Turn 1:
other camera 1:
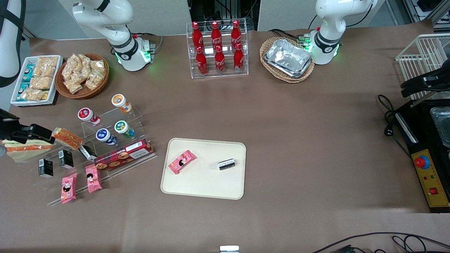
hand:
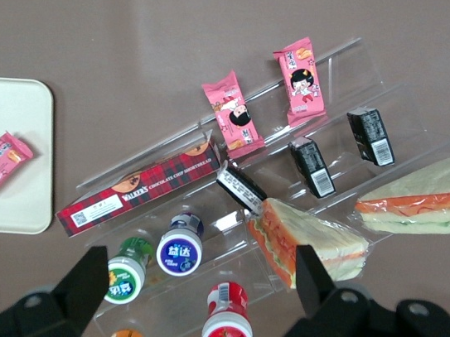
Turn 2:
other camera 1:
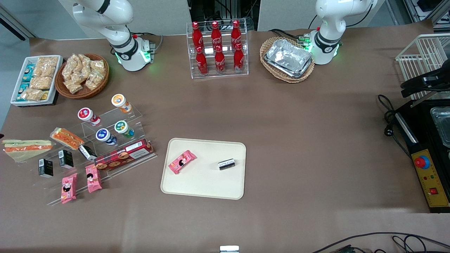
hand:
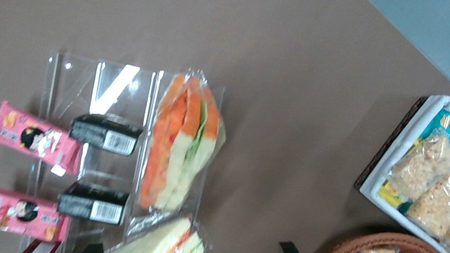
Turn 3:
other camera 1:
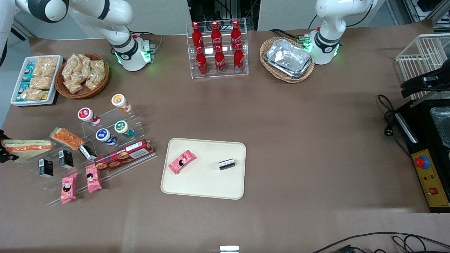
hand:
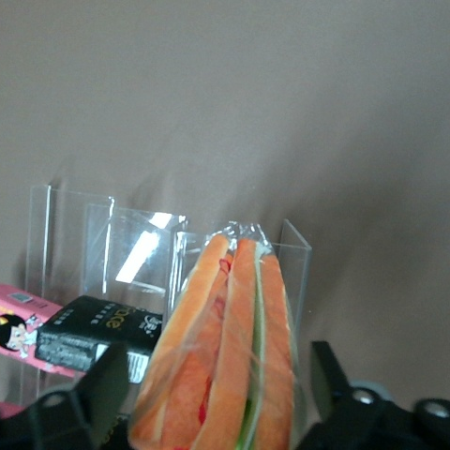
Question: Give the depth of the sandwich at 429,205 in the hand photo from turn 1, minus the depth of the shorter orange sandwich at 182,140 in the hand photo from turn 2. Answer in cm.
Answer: 10.2

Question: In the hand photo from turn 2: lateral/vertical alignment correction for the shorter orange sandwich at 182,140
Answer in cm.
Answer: left 1.4, up 4.5

